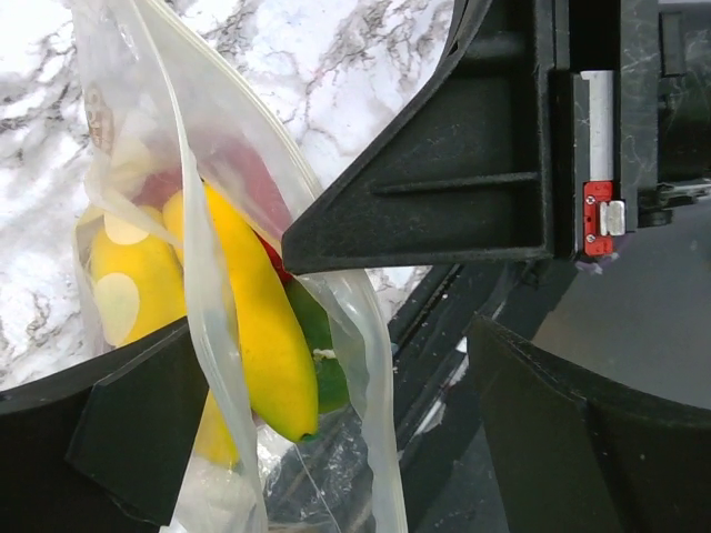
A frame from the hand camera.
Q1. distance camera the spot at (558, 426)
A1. Around 8 cm.

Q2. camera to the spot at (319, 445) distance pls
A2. Around 37 cm.

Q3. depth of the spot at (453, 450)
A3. Around 43 cm.

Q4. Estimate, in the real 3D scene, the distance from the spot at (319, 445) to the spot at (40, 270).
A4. Around 25 cm.

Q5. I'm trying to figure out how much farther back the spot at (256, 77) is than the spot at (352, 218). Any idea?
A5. Around 22 cm.

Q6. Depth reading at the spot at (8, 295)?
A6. Around 28 cm.

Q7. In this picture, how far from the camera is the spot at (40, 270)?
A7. Around 29 cm.

